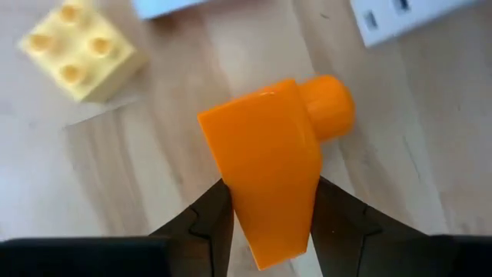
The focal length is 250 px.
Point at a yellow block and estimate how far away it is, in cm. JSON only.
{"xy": [80, 50], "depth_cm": 9.7}
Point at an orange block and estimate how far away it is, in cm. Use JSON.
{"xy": [270, 166], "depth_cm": 9.1}
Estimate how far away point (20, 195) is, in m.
0.12
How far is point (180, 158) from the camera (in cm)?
12.6
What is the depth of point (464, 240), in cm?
3.6
